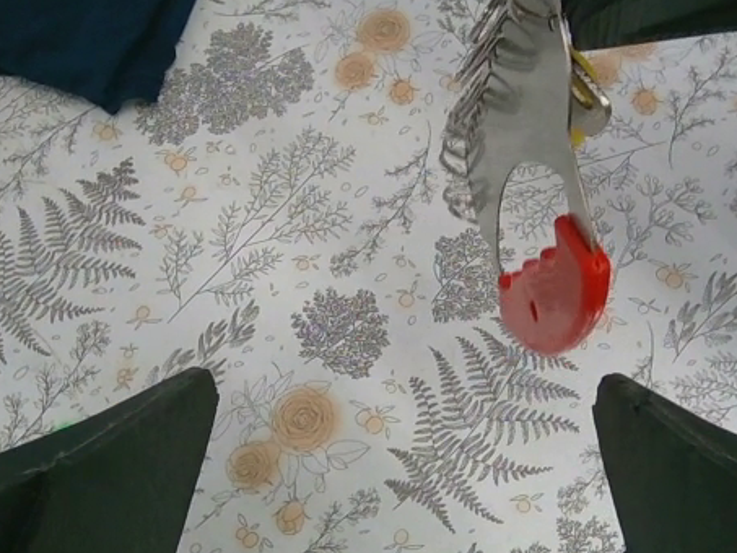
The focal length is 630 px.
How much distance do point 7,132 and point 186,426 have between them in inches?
16.70

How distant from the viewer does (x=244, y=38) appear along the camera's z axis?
1.589 feet

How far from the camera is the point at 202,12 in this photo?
1.625ft

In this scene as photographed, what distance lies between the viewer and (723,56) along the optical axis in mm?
450

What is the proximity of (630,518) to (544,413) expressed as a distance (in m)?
0.26

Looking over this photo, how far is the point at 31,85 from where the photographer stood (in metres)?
0.48

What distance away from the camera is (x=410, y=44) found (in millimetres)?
472

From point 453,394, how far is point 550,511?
8.9 centimetres

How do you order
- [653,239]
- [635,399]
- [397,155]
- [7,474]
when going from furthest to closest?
[397,155]
[653,239]
[635,399]
[7,474]

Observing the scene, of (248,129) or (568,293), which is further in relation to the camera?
(248,129)

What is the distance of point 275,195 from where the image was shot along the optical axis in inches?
17.25

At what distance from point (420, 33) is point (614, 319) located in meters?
0.25

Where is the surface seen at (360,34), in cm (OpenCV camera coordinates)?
(-0.5, -17.9, 47.8)

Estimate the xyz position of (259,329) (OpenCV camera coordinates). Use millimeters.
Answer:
(-69, 34, 407)

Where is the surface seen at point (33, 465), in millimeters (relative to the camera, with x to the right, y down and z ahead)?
(-47, 27, 91)

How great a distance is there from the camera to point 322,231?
1.399ft

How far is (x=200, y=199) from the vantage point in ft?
1.45

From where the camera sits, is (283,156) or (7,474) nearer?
(7,474)

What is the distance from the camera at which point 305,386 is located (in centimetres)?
39.3

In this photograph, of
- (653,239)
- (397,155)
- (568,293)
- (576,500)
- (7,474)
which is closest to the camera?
(7,474)

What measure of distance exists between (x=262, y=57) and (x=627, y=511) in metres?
0.43

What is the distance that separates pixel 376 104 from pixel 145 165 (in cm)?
16.7

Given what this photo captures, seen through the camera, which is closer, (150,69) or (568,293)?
(568,293)
